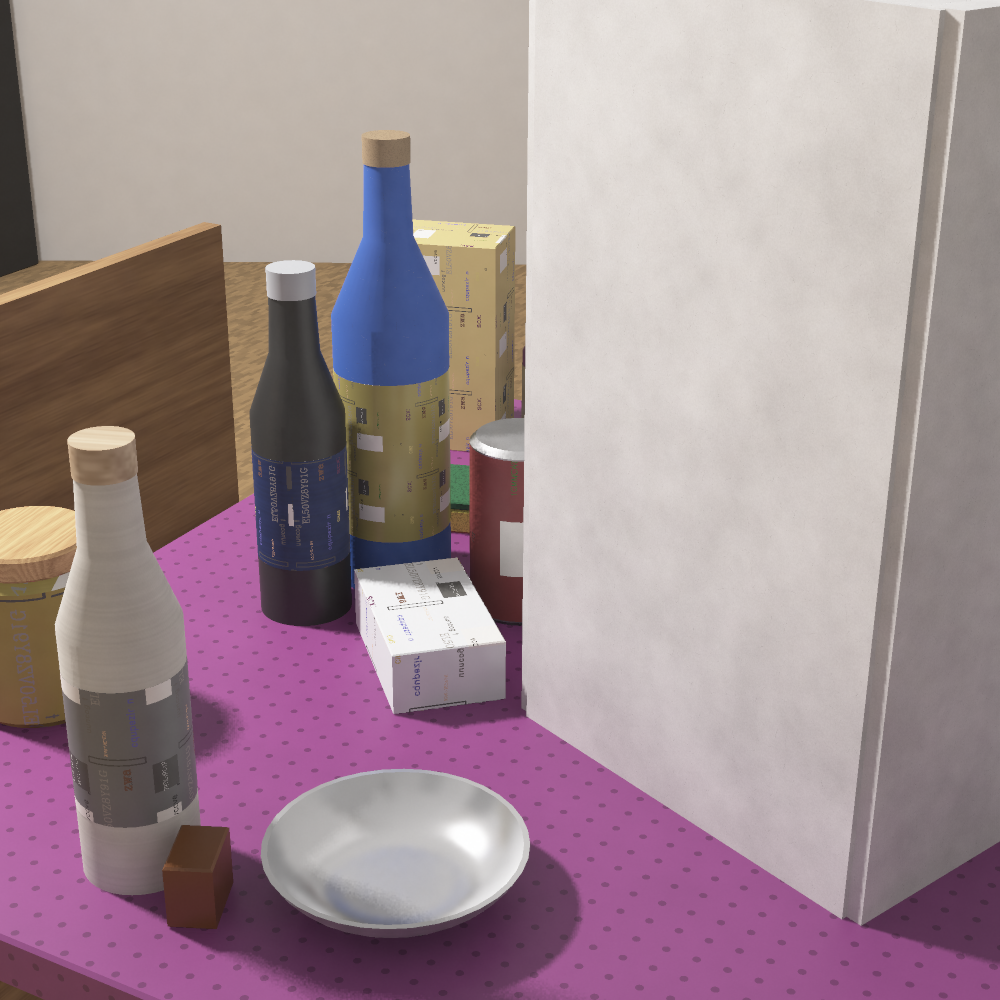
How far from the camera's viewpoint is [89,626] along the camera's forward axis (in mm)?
766

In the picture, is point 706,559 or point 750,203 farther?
point 706,559

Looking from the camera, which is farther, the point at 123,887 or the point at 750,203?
the point at 123,887

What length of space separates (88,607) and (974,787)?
1.446 feet

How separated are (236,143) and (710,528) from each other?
3628mm

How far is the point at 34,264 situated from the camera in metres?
4.314

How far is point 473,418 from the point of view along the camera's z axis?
133.6cm

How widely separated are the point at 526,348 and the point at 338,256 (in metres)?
3.526

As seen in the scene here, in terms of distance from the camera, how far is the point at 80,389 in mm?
1436

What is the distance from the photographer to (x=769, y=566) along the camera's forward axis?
30.86 inches

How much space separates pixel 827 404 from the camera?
2.393 feet

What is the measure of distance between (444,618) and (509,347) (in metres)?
0.409

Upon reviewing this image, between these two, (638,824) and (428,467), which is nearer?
(638,824)

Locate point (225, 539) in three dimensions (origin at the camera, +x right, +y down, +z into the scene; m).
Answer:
(-0.197, 0.028, 1.197)

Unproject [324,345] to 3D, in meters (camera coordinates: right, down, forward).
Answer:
(-0.395, -0.347, 3.740)

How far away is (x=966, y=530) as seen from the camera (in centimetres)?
74.8

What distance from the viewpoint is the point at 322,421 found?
3.369ft
